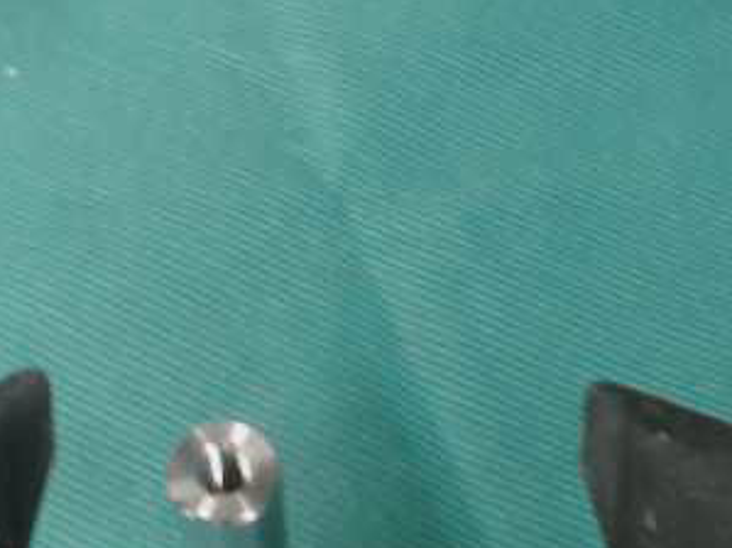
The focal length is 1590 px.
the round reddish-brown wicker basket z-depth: round reddish-brown wicker basket not visible
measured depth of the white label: no white label in this image
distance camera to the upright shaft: 16.3 centimeters
